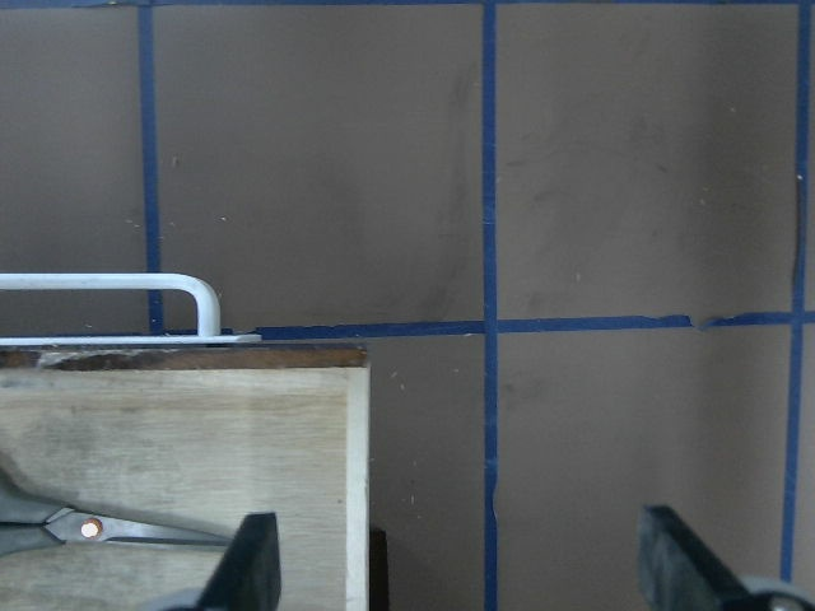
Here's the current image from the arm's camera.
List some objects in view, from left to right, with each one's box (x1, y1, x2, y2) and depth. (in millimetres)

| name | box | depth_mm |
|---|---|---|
| gray scissors | [0, 471, 230, 556] | 309 |
| wooden drawer | [0, 346, 368, 611] | 318 |

